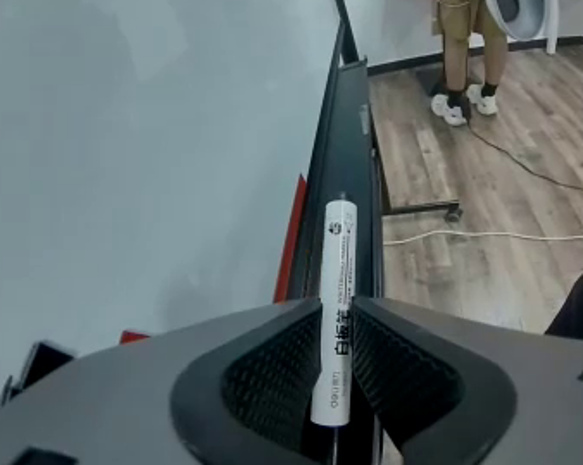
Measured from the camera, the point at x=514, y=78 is 117.4 centimeters away.
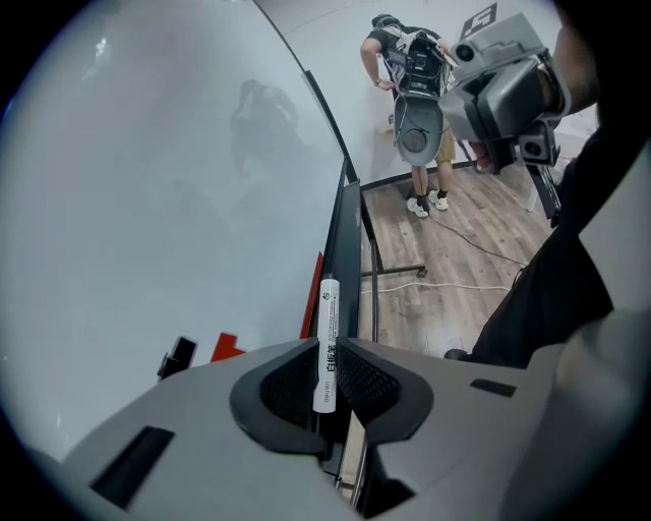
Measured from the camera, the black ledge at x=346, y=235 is 24.0 centimeters away.
